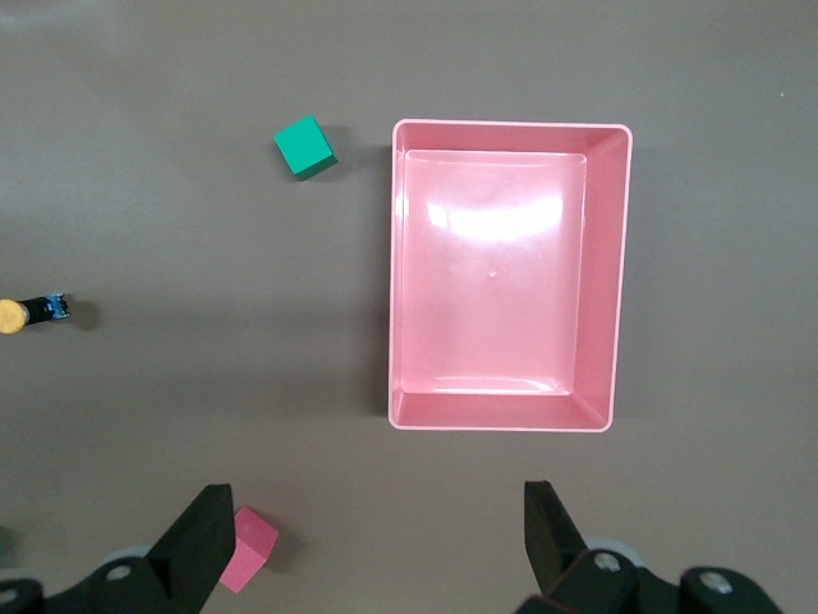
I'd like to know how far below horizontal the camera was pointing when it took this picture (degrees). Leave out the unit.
83
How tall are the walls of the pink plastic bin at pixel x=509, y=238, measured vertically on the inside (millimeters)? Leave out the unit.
90
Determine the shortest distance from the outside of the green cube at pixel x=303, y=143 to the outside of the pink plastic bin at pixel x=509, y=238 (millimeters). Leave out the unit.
65
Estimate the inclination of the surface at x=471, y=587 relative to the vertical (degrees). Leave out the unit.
90
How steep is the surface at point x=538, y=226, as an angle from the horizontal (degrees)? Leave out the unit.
0
